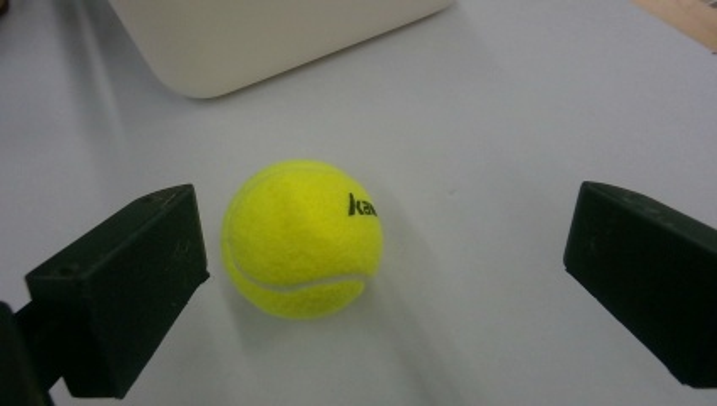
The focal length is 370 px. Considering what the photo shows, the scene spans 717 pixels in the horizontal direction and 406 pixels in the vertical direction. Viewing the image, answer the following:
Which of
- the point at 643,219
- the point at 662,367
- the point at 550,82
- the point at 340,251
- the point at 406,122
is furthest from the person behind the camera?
the point at 550,82

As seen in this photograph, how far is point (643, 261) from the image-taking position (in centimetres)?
7.1

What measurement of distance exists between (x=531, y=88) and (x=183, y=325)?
0.841ft

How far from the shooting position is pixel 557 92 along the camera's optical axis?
25.1 cm

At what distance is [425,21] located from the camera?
28.8cm

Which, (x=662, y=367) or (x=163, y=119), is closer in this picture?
(x=662, y=367)

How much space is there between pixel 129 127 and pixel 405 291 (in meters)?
0.199

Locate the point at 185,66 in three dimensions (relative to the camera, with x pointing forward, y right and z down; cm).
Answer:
(21.2, -10.0, -7.9)

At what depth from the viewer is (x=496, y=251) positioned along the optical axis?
0.628ft

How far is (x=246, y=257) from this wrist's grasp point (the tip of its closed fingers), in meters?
0.053

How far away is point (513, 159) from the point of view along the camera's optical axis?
22.2cm

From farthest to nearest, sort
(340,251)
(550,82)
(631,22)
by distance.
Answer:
(631,22) > (550,82) > (340,251)

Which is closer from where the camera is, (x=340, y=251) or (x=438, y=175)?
(x=340, y=251)

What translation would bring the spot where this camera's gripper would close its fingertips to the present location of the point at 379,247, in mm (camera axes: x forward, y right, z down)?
(38, 0, 12)

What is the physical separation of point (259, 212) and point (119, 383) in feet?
0.243

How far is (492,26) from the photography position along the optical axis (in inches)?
11.30

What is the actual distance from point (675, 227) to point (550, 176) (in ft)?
0.528

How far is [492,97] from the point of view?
248mm

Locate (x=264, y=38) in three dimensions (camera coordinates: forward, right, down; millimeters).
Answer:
(219, -56, -98)

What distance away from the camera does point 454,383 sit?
159 mm

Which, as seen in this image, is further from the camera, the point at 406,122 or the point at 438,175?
the point at 406,122

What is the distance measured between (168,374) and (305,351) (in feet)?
0.198

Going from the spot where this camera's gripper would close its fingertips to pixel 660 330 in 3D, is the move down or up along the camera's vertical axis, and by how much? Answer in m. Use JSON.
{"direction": "down", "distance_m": 0.018}

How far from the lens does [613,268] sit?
3.04 inches

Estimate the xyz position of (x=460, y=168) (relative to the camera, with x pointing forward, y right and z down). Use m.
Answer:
(0.218, 0.061, -0.020)

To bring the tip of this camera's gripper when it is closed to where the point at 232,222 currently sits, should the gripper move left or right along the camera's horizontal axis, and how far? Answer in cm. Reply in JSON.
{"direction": "left", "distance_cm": 5.5}

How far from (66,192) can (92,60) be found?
0.381 feet
